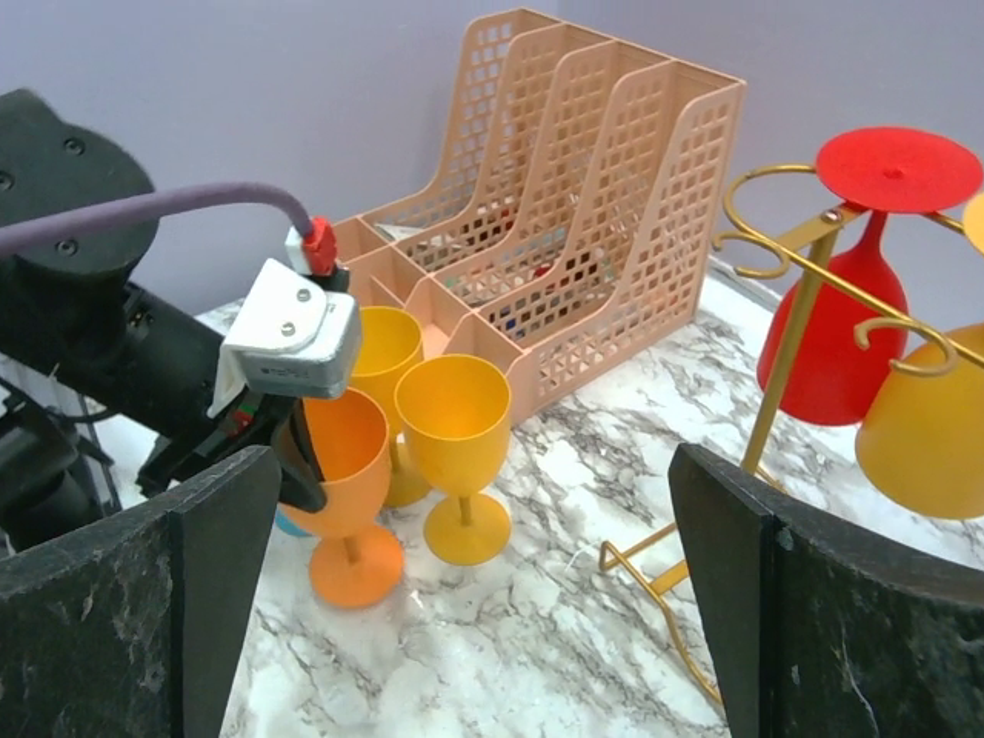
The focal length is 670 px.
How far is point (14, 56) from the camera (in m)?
0.613
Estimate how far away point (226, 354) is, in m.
0.262
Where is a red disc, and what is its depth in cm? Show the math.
Location: (897, 169)
Opposite edges: (817, 170), (983, 170)
Apparent size = 983 − 817 = 166 px
True size ≈ 7.6 cm
Distance from the camera = focal length × true size / apparent size = 670 × 7.6 / 166 = 30.7 cm
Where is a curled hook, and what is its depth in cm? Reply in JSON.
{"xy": [920, 329], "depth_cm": 26.0}
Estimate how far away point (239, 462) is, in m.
0.132
